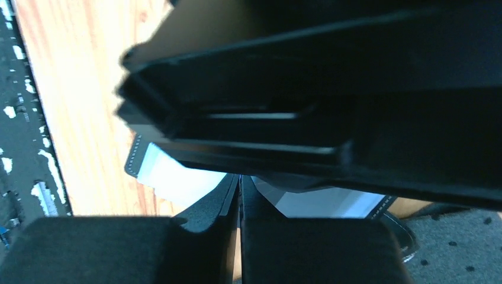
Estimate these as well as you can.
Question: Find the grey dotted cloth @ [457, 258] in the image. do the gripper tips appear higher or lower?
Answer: Higher

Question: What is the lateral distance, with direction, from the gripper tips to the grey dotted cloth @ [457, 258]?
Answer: Right: 128 mm

